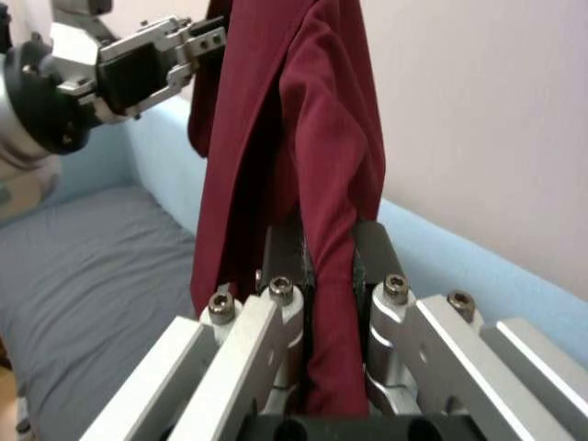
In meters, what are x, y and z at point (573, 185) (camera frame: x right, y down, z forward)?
(0.492, -0.048, 0.509)

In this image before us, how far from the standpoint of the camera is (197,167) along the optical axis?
1.056m

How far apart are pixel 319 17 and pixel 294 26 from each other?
0.035 ft

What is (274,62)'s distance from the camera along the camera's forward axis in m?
0.131

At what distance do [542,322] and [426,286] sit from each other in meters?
0.187

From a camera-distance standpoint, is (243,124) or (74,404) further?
(74,404)

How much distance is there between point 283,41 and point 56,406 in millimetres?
888

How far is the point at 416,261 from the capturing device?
2.060 feet

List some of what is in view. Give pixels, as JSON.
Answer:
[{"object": "shirt", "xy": [322, 175]}]

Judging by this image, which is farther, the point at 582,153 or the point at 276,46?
the point at 582,153

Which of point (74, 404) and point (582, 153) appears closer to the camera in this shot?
point (582, 153)

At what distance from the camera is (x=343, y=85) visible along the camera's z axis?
0.130m

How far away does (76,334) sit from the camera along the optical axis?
32.69 inches

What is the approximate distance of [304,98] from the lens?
0.120 metres

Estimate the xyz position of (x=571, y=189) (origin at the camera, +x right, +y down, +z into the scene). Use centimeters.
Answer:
(49.2, -4.3, 51.4)

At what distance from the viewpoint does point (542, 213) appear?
1.809 feet

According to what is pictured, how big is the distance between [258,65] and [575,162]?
24.23 inches

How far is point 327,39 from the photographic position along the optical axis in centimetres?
12.3
